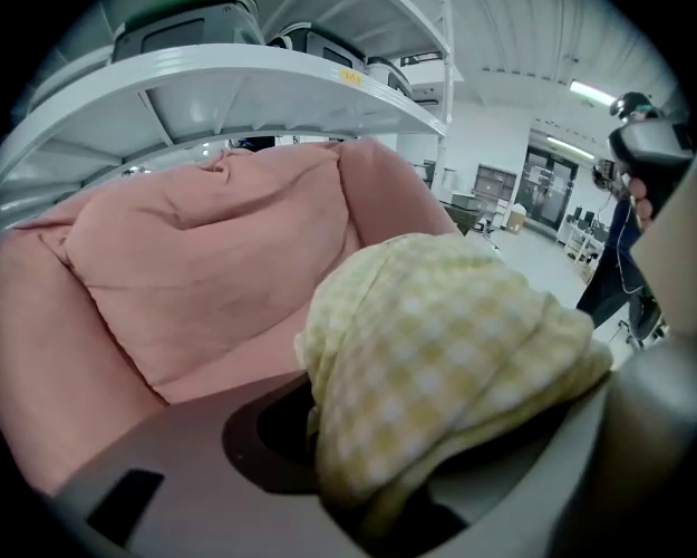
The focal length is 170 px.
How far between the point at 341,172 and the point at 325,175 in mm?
50

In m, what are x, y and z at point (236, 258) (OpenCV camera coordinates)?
(-0.101, -0.019, 0.137)

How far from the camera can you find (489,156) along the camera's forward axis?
2433 millimetres

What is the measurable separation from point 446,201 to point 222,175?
3.530 feet

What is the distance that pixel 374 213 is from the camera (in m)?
0.27

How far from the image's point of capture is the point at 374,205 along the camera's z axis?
0.883ft

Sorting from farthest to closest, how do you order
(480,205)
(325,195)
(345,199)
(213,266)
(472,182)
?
(472,182) → (480,205) → (345,199) → (325,195) → (213,266)

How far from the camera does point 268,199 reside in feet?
0.52

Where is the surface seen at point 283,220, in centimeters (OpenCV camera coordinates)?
(-7.0, -6.4, 17.1)

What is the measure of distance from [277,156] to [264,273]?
0.487 ft

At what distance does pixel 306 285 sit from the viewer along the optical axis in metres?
0.19

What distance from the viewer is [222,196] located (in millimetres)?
126

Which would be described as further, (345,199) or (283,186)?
(345,199)

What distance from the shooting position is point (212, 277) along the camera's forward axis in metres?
0.12

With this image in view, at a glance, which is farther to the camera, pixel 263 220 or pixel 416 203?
pixel 416 203

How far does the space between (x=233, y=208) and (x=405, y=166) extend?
290mm

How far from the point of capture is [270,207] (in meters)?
0.16

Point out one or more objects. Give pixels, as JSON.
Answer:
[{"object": "cloth", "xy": [449, 350]}]
